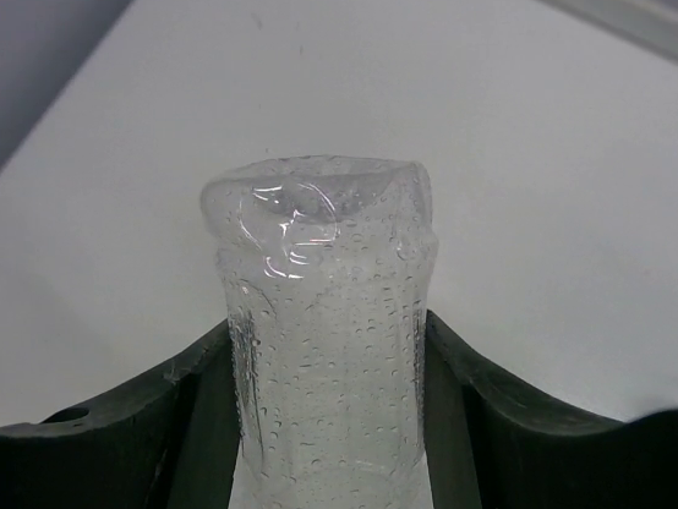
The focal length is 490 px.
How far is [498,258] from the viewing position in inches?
14.06

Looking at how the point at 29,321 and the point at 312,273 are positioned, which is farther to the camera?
the point at 29,321

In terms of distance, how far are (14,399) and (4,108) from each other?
268 millimetres

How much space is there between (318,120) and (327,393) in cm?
29.5

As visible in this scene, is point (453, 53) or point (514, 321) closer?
point (514, 321)

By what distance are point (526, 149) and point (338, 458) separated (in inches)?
11.66

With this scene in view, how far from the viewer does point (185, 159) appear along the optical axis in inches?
16.65

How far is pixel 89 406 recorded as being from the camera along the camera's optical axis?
82mm

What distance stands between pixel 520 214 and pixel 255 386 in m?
0.273

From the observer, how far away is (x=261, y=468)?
16.0 centimetres

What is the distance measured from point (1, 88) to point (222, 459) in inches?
19.00

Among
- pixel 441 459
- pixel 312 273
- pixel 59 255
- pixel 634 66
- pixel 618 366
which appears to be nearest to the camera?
pixel 441 459

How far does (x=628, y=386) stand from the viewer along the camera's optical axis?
12.68 inches

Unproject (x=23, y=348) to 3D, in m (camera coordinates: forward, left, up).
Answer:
(0.410, 0.266, -0.079)

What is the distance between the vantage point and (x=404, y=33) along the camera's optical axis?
1.360 ft

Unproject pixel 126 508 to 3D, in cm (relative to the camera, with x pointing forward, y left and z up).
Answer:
(6.7, 3.0, -3.5)

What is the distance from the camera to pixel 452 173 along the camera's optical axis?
14.90 inches

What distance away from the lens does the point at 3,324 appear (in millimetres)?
419

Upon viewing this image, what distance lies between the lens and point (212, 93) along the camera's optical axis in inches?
17.06

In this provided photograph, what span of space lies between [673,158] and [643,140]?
2.5cm

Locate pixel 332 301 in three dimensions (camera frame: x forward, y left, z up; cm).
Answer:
(16.1, 0.2, -1.6)

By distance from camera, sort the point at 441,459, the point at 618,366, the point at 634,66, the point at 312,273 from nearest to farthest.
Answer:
the point at 441,459
the point at 312,273
the point at 618,366
the point at 634,66

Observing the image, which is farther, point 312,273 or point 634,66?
point 634,66
